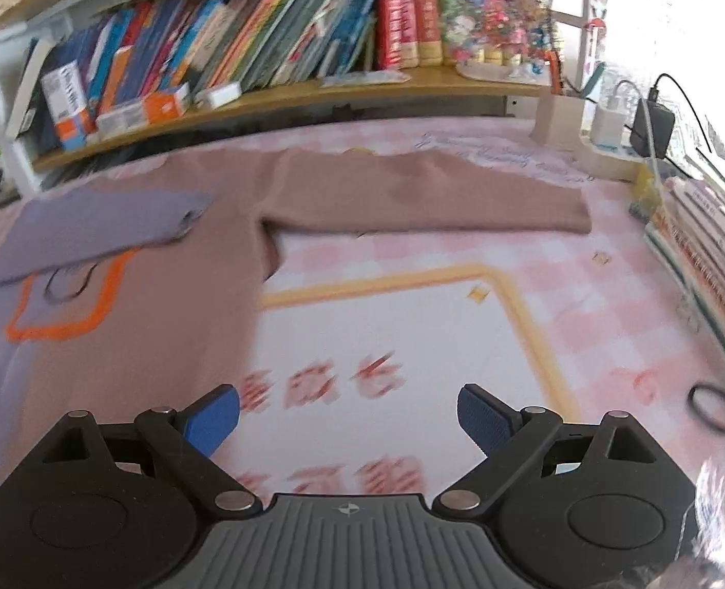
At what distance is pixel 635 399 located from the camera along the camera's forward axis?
181mm

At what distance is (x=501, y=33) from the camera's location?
0.43 metres

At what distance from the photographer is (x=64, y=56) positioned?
1.266ft

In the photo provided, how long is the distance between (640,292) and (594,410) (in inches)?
4.76

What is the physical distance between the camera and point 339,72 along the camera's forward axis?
1.661 ft

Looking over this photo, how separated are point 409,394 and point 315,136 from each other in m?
0.36

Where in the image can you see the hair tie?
(713, 407)

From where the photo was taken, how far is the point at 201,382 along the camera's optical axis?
19.9cm

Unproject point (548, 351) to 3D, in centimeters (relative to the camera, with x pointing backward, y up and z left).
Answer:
(-21.1, -3.4, -11.2)

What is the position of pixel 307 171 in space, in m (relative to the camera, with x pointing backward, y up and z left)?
(-0.362, 0.121, 0.053)

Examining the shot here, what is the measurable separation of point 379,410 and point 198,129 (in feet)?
2.20

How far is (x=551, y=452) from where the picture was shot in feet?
0.25

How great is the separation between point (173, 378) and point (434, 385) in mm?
149

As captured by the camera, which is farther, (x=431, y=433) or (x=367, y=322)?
(x=367, y=322)

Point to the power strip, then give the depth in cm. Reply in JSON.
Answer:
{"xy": [607, 159], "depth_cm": 34.4}

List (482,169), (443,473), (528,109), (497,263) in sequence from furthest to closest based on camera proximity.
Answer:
1. (528,109)
2. (482,169)
3. (497,263)
4. (443,473)

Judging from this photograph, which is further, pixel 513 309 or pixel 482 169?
pixel 482 169

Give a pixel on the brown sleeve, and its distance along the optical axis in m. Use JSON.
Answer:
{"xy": [436, 202], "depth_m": 0.314}

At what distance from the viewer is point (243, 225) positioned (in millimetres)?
301

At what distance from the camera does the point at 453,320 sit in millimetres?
233
